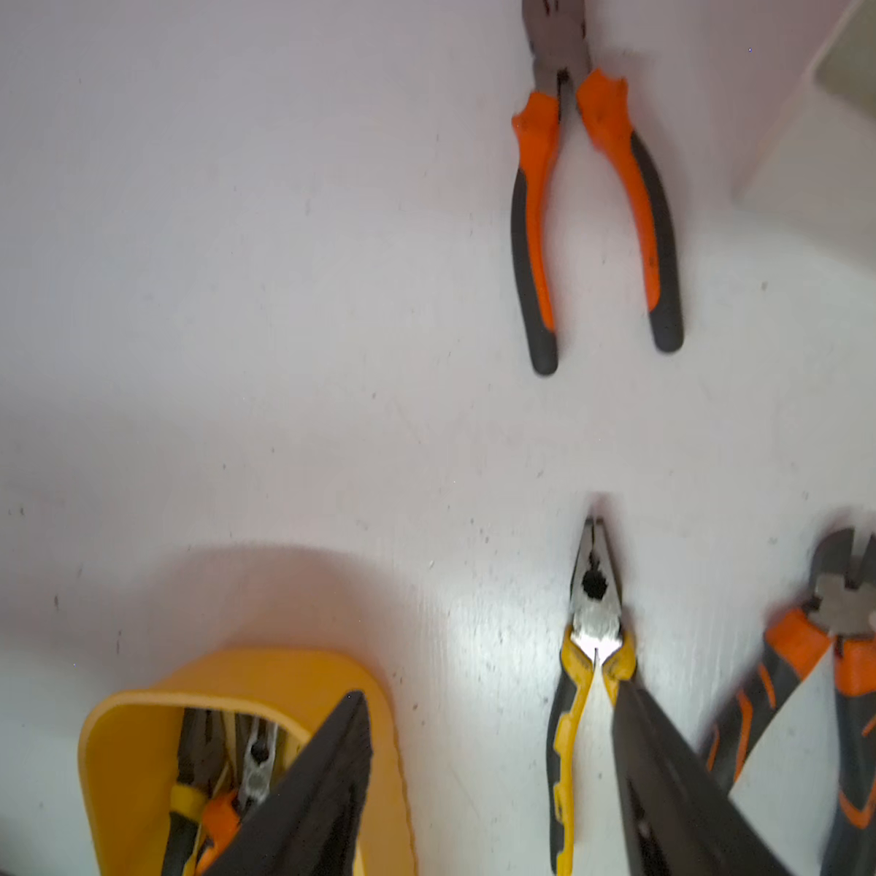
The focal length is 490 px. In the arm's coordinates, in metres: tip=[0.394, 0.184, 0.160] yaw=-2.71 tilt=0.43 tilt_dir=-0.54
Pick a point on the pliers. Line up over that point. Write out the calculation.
Pliers: at (563, 68)
Where the gripper would land: (582, 516)
Gap right in the image ≈ -0.011 m
Gap up in the image ≈ 0.178 m
Image right, in the arm's axes = (cos(yaw), sin(yaw)) = (cos(-2.71), sin(-2.71)) = (-0.908, -0.418)
Image up, in the arm's axes = (-sin(yaw), cos(yaw)) = (0.418, -0.908)
Move = gap right × image right + gap up × image up = -0.011 × (-0.908, -0.418) + 0.178 × (0.418, -0.908) = (0.084, -0.157) m
New position = tip + move = (0.394, 0.184) + (0.084, -0.157) = (0.478, 0.027) m
Distance to move = √(0.084² + (-0.157)²) = 0.178 m
Lined up before moving (within 0.02 m)? 0.178 ≥ 0.02, so no
